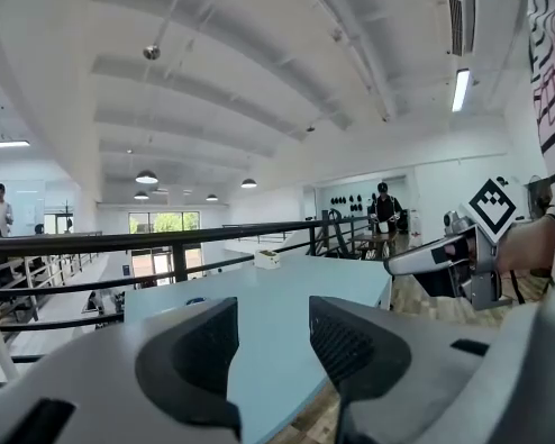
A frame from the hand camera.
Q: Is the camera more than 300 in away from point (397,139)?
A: No
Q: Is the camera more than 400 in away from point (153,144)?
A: No
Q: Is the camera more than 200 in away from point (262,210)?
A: Yes
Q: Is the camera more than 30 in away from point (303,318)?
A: No
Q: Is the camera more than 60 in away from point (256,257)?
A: No
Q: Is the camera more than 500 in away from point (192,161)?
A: No
